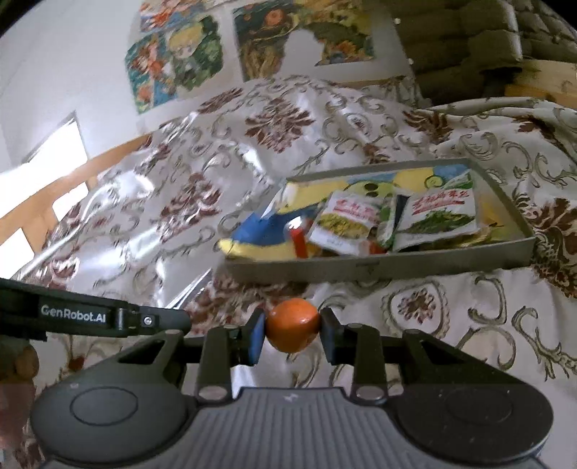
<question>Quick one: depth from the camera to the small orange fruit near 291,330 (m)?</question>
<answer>0.13 meters</answer>
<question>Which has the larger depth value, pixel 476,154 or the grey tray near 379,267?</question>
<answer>pixel 476,154</answer>
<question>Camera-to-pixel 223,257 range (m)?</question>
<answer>0.38 meters</answer>
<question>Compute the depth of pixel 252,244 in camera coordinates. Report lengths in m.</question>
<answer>0.36 meters</answer>
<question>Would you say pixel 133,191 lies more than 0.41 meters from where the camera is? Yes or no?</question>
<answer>yes</answer>
